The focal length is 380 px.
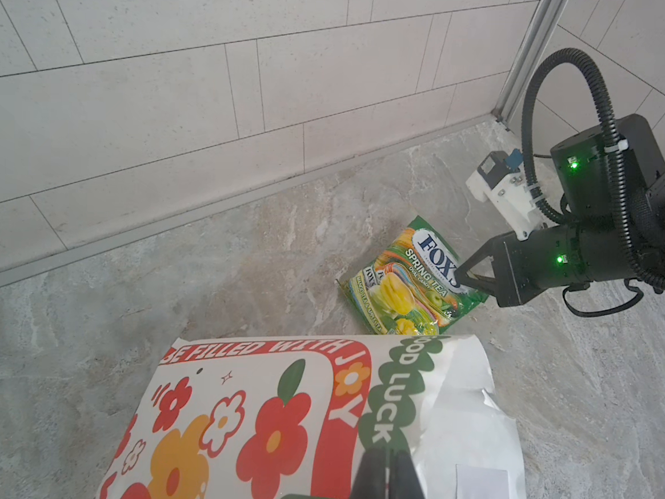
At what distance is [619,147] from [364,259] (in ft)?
1.073

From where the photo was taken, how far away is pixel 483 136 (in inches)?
27.87

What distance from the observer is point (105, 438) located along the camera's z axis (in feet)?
1.287

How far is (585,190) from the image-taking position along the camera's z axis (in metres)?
0.289

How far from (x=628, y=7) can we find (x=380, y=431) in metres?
0.738

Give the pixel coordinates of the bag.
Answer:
(236,447)

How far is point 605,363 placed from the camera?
45.1cm

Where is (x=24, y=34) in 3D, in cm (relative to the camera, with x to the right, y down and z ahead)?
(-26.1, -17.5, 36.7)

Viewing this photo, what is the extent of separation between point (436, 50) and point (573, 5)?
0.259m

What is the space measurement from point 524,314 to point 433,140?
342mm

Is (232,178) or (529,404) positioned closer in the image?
(529,404)

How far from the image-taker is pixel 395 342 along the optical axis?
0.412 feet

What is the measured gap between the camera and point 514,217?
37.1 cm

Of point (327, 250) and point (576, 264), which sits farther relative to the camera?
point (327, 250)

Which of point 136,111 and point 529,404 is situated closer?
point 529,404

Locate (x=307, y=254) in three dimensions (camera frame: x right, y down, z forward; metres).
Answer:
(-0.031, 0.008, 0.524)

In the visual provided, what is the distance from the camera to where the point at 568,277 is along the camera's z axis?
0.333m

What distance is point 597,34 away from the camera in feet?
1.921
